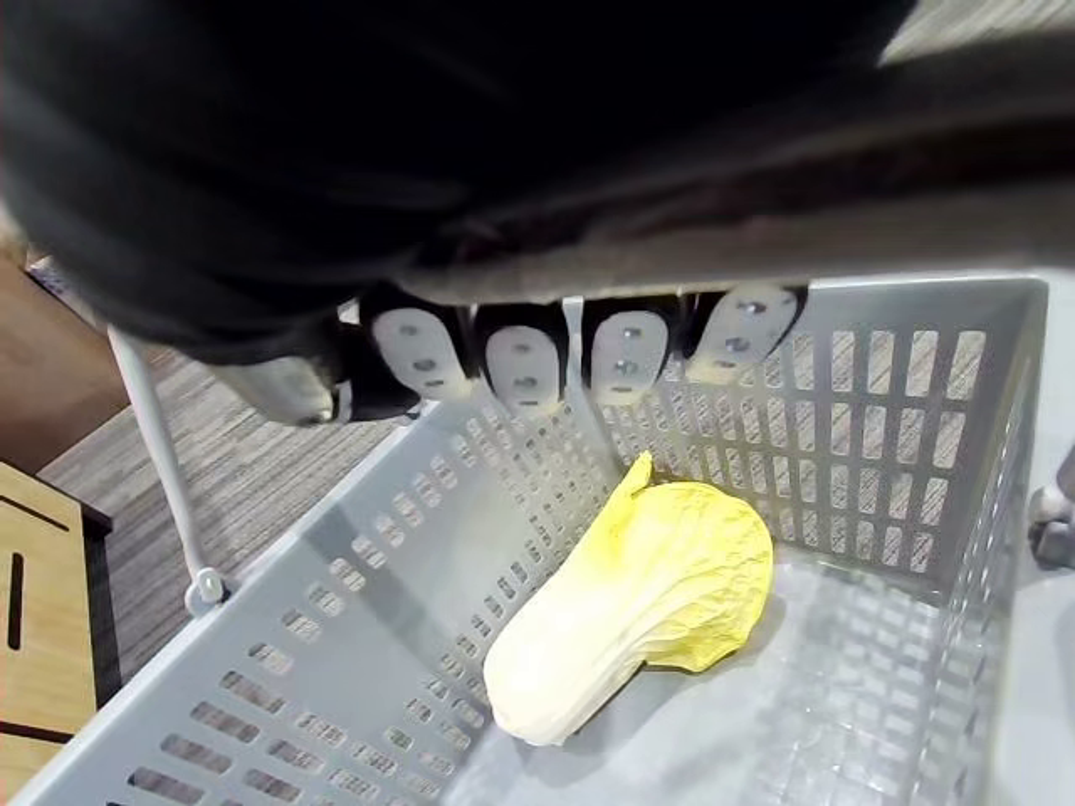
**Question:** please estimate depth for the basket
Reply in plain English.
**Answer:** Measured from the camera, the basket is 8.2 in away.

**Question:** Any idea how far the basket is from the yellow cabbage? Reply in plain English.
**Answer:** The Euclidean distance from the basket to the yellow cabbage measures 6.5 in.

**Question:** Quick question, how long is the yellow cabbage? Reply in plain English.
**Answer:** End to end, the yellow cabbage spans about 6.6 in.

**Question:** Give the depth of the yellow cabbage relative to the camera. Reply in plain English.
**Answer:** Looking through the camera, the yellow cabbage is about 10.6 in away.

